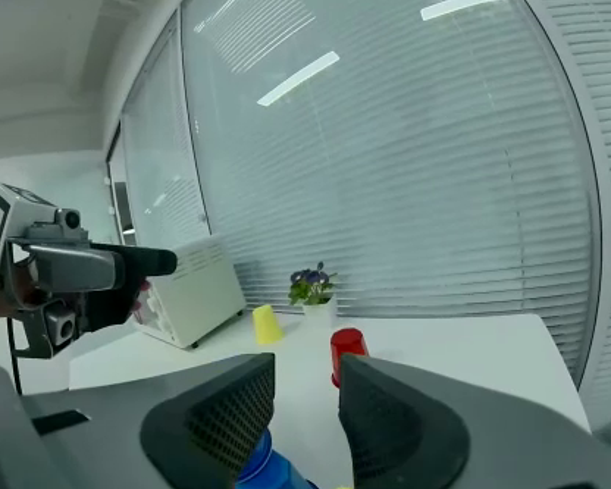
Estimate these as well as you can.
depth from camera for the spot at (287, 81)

52.0 cm

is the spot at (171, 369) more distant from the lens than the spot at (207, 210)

Nope

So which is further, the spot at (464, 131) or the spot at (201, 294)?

The spot at (201, 294)

